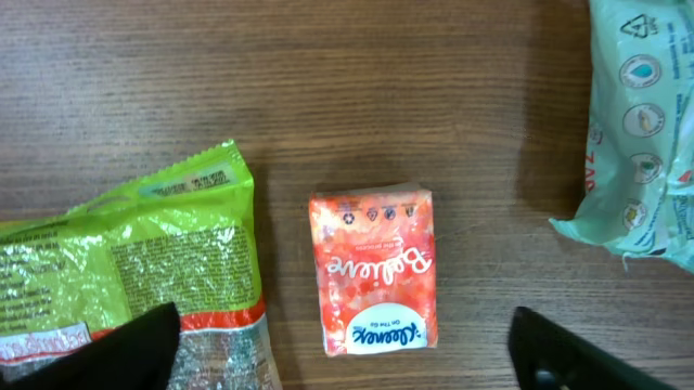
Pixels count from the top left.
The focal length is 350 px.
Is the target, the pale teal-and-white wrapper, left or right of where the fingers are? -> Right
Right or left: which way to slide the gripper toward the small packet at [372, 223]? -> Right
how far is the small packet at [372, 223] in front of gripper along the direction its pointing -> Approximately 5.5 centimetres
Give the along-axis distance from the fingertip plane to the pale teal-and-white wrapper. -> Approximately 5.0 centimetres
